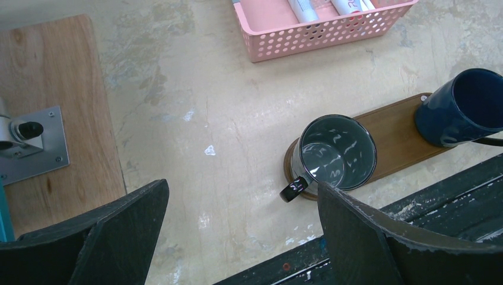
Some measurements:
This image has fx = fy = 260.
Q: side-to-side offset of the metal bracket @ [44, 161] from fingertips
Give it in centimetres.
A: From here, 29.7 centimetres to the left.
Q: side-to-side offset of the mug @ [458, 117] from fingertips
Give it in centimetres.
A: From here, 26.6 centimetres to the right.
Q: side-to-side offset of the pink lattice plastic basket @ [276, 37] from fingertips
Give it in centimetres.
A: From here, 4.1 centimetres to the right.
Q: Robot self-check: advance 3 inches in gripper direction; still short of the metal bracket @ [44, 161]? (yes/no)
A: yes
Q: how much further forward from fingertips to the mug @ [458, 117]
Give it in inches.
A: Around 6.3 inches to go.
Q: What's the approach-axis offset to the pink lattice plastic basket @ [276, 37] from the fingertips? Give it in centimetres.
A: Estimated 30.2 centimetres.
